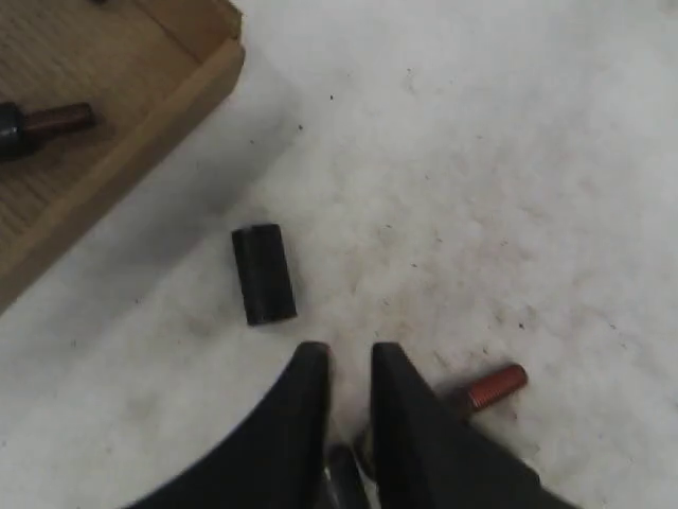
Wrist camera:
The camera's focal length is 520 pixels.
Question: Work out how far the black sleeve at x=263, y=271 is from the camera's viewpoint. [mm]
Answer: 199 mm.

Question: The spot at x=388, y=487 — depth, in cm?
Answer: 9.4 cm.

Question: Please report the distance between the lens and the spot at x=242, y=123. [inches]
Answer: 8.8 in.

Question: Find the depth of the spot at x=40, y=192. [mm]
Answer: 197 mm.

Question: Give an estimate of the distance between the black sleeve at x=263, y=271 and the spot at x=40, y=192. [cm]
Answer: 8.8 cm.

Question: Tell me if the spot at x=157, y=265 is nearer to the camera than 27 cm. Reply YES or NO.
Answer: YES.

